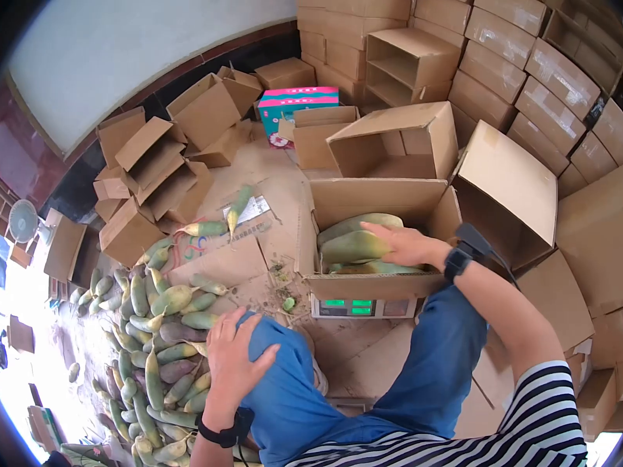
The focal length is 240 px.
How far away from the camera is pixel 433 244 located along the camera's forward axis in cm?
35.8

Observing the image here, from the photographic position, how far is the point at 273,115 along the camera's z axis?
924 millimetres

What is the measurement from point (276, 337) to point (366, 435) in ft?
0.761

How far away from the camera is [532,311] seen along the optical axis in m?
0.200

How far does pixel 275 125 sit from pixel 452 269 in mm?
922

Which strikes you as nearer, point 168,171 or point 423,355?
point 423,355

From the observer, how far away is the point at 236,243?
2.903ft

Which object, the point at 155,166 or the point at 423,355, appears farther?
the point at 155,166

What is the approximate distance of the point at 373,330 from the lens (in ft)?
2.370

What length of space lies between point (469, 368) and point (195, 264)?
35.92 inches

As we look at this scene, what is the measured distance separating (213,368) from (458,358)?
366mm

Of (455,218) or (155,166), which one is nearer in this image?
(455,218)

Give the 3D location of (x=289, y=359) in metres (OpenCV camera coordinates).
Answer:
(-0.040, 0.210, 0.362)

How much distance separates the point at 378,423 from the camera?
33.3cm

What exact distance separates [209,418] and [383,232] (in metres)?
0.435

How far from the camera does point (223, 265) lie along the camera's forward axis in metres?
0.865

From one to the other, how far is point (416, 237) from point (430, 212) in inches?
8.99

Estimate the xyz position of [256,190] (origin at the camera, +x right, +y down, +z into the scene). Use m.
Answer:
(-0.242, -0.187, 1.017)

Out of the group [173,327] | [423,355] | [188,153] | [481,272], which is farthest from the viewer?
[188,153]

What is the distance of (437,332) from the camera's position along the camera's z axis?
31.9cm

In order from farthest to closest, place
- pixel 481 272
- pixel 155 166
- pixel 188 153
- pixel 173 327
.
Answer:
pixel 188 153, pixel 155 166, pixel 173 327, pixel 481 272

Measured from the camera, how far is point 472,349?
0.279 meters

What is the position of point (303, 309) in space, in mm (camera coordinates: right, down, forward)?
(-30, 257, 782)
